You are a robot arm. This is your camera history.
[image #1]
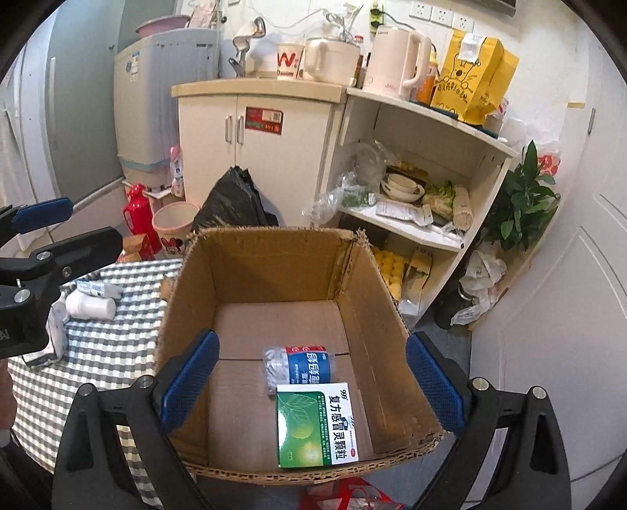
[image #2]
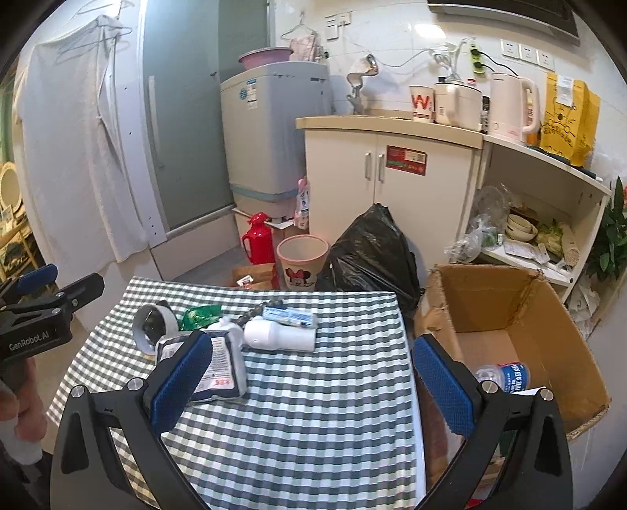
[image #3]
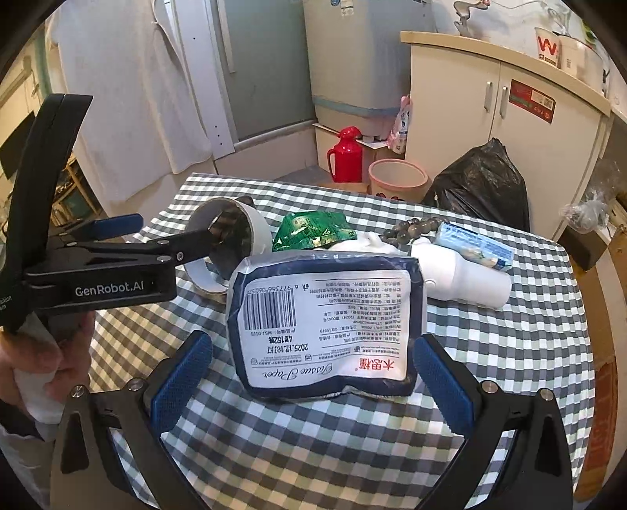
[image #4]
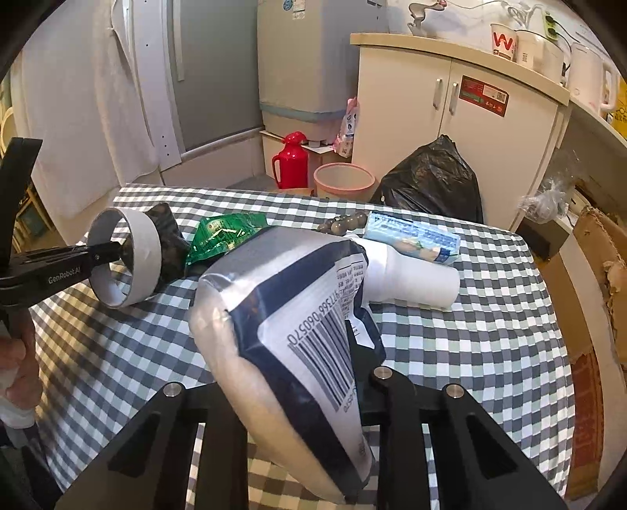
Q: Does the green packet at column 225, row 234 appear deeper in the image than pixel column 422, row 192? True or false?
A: False.
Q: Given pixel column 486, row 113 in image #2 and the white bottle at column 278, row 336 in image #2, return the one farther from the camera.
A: Pixel column 486, row 113 in image #2.
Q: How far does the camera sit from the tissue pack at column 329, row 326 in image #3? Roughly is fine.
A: 14 cm.
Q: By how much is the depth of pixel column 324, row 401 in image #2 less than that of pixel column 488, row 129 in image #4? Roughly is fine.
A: 21 cm.
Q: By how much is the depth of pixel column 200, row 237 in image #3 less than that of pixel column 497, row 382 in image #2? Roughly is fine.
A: 9 cm.
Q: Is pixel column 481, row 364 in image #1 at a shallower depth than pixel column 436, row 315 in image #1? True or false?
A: True.
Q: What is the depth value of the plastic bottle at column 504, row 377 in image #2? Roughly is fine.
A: 23 cm.
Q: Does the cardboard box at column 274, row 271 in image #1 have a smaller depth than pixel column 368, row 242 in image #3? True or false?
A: False.
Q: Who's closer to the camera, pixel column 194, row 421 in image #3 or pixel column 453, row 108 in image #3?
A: Pixel column 194, row 421 in image #3.
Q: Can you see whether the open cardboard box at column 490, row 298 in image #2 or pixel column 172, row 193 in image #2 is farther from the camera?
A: Pixel column 172, row 193 in image #2.
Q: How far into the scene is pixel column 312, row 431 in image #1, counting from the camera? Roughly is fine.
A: 19 cm.
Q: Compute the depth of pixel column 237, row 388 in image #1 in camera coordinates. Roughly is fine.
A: 28 cm.
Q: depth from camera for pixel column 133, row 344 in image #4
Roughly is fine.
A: 14 cm.
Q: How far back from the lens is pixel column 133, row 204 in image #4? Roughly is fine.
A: 26 cm.
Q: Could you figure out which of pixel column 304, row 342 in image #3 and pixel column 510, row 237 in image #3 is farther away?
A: Pixel column 510, row 237 in image #3.
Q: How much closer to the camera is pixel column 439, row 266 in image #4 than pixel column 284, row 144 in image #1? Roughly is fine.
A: 51 cm.
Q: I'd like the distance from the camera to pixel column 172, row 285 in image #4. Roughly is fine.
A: 18 cm.
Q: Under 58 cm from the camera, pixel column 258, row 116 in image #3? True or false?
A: False.
